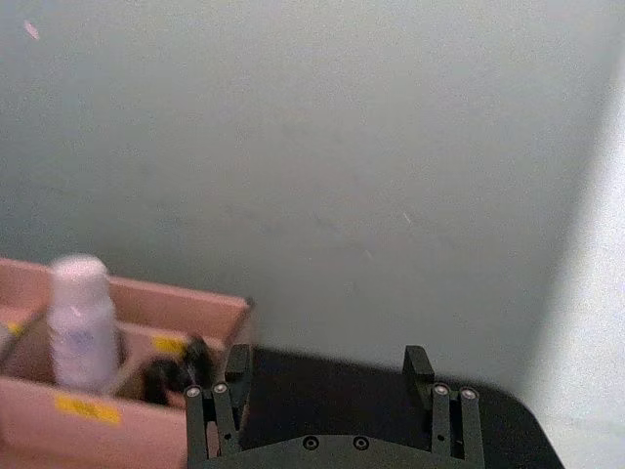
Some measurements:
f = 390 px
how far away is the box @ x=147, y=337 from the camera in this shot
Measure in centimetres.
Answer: 32.3 cm.
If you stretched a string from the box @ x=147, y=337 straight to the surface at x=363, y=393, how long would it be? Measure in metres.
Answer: 0.265 m.
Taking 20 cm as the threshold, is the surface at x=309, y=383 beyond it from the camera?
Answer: Yes.
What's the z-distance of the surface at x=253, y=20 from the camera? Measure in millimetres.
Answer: 396 mm.
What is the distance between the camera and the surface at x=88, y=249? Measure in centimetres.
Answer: 51.1 cm.
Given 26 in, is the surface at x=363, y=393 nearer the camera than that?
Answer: Yes.
